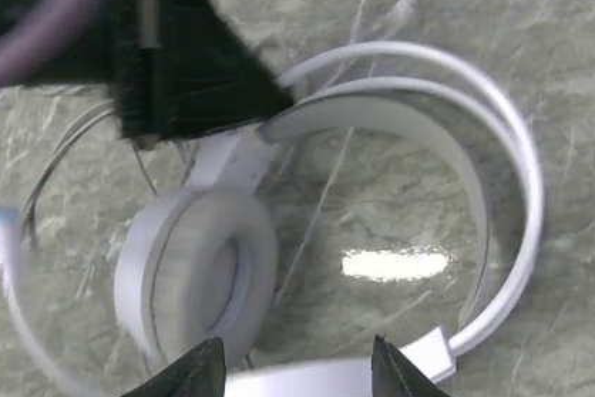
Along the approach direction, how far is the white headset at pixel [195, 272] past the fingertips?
0.090m.
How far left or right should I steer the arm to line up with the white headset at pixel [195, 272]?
Left 0.051m.
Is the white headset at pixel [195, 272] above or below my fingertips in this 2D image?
Above.
